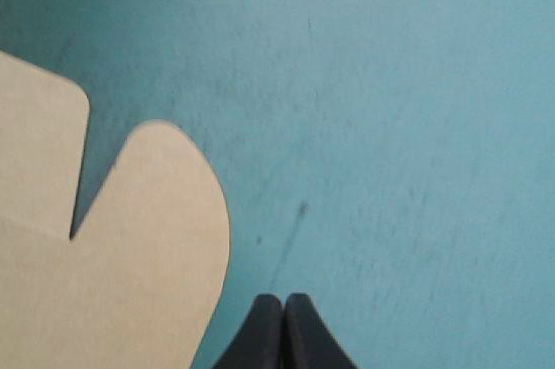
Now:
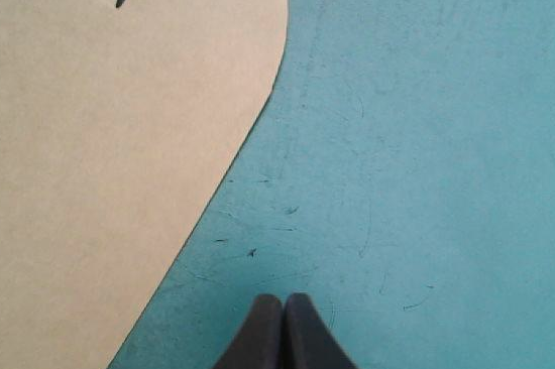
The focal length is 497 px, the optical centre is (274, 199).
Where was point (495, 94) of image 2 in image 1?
out of view
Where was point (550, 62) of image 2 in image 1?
[459, 357]
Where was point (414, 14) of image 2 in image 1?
[350, 305]
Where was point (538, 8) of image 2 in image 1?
[455, 307]
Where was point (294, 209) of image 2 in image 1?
out of view
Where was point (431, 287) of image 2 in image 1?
out of view
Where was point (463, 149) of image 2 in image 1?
out of view
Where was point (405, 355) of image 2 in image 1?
out of view
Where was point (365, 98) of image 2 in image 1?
out of view
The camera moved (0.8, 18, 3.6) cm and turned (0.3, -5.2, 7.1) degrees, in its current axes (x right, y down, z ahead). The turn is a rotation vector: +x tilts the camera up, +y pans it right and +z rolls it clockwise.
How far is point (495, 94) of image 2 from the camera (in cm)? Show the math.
Same point in image 1: out of view, so can't triangulate
Depth: about 30.2 cm
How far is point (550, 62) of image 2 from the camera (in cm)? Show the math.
Same point in image 1: (459, 357)
Lens distortion: small
With the camera's turn undone = (459, 357) rotated by (-0.3, 5.2, -7.1) degrees = (532, 338)
Shift in y = 338 - 62 = 276 px
Pixels from centre = 338 - 199 = 139 px
Depth = (focal length * move down - pixels from centre * move ahead) / shift = (497 * 18 - 139 * 3.6) / 276 = (8946 - 500.4) / 276 = 8445.6 / 276 = 30.6 cm
